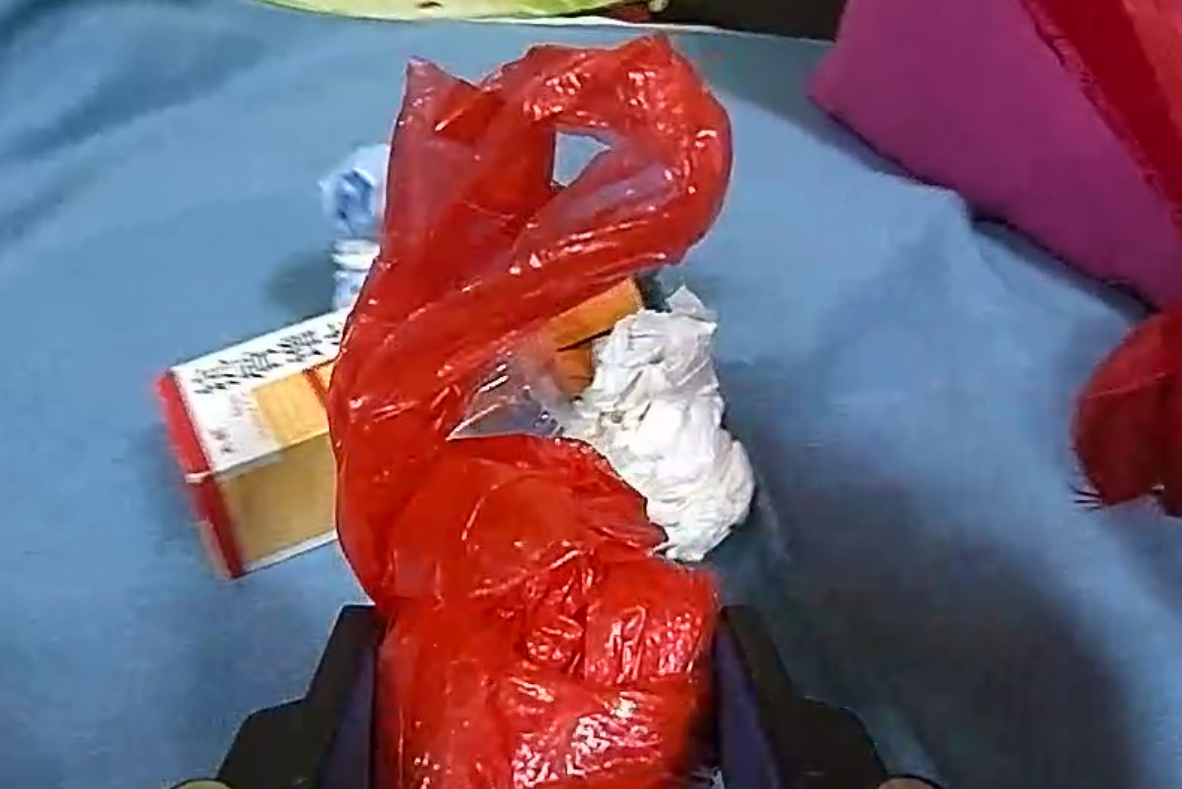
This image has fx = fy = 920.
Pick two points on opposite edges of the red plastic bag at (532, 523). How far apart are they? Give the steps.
Actual span ≈ 4.3 cm
Edges: (337, 517), (656, 527)
Span in the image = √((656 − 337)² + (527 − 517)²) = 319 px
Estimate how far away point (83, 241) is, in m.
0.379
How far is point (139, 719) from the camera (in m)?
0.214
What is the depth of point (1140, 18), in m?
0.120
